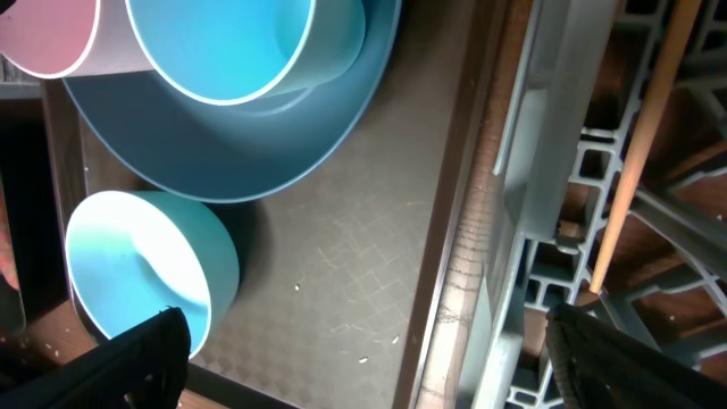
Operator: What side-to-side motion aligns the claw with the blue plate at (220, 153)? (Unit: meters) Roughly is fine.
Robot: left by 0.08
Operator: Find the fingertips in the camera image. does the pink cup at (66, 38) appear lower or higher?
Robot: higher
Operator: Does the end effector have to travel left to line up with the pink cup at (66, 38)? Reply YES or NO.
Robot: YES
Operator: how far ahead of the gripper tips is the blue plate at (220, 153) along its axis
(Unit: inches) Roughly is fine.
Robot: 6
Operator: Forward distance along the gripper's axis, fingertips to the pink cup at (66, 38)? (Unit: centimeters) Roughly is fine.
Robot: 11
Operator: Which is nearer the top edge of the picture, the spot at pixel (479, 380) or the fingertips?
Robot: the fingertips
